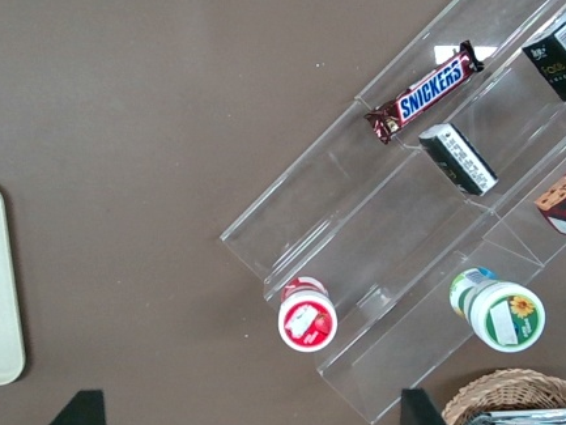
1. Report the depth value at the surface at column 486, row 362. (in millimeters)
636
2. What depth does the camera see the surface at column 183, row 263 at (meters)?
0.633
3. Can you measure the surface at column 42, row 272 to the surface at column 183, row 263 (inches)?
6.8
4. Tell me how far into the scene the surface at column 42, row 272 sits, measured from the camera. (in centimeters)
64.0
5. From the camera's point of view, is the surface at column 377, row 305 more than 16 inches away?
Yes
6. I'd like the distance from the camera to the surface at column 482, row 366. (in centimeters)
63.8
